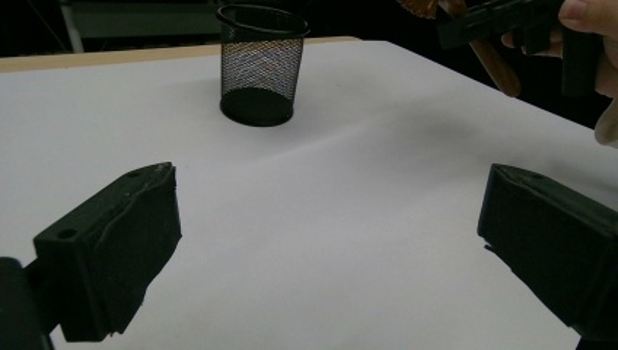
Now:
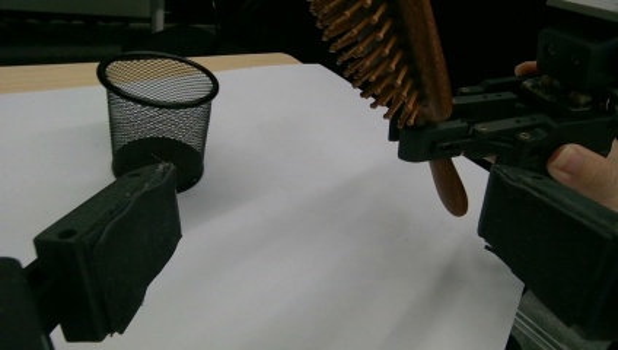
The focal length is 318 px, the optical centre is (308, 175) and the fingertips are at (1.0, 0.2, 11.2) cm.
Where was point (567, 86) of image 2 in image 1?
out of view
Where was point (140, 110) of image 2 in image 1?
[247, 50]
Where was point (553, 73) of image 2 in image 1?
out of view
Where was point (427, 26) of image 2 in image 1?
out of view
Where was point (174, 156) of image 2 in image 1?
[269, 101]
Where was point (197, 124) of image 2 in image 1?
[291, 66]
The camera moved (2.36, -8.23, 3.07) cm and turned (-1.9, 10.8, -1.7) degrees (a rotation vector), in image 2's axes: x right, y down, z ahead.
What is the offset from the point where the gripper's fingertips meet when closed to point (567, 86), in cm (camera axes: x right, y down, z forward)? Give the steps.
Match in image 1: out of view, so can't triangulate
Depth by eye ≈ 19.7 cm
Right of the camera ≈ 16.3 cm
Down from the camera ≈ -5.6 cm
Offset = (right, down, depth) − fingertips = (16.3, -5.6, 19.7) − (1.0, 0.2, 11.2) = (15.3, -5.8, 8.5) cm
Between the fingers? no
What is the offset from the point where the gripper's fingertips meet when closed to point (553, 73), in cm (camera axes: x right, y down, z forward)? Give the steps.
Match in image 1: out of view, so can't triangulate
Depth by eye ≈ 20.4 cm
Right of the camera ≈ 15.9 cm
Down from the camera ≈ -6.6 cm
Offset = (right, down, depth) − fingertips = (15.9, -6.6, 20.4) − (1.0, 0.2, 11.2) = (14.9, -6.8, 9.2) cm
Between the fingers? no
